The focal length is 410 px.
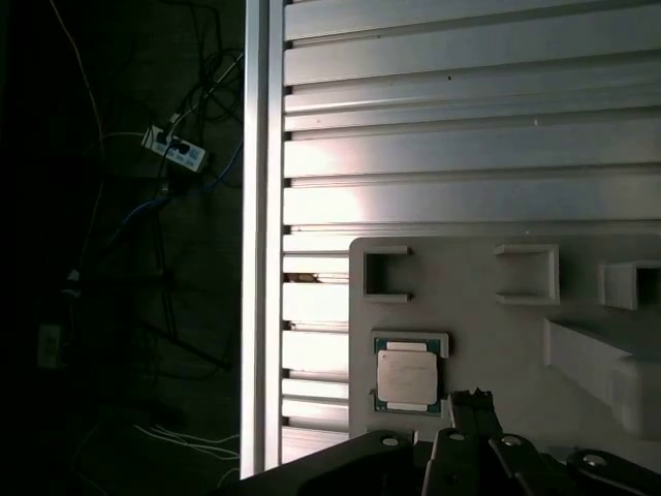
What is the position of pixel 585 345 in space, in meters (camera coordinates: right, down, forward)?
(0.132, 0.046, 0.209)

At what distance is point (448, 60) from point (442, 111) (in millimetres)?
38

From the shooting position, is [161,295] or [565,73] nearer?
[565,73]

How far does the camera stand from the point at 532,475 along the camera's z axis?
8.9 centimetres

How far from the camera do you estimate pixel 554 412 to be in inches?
10.65

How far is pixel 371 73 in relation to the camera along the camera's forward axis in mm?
320

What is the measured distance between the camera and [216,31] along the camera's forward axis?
119.4cm

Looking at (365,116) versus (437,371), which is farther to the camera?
(365,116)

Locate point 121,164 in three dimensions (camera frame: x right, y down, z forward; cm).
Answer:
(-64.9, -28.6, 127.4)

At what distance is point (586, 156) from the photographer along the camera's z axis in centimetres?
27.6

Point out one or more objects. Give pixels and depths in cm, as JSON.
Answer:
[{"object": "cpu", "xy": [407, 374], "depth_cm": 28.9}]

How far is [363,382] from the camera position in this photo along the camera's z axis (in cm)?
30.3

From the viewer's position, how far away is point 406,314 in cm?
30.0

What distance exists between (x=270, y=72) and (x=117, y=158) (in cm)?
114.2

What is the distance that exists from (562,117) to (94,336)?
1381 mm

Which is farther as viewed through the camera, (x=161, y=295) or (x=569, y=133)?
(x=161, y=295)

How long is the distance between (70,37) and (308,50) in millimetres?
1457

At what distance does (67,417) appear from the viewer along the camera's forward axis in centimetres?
128.2
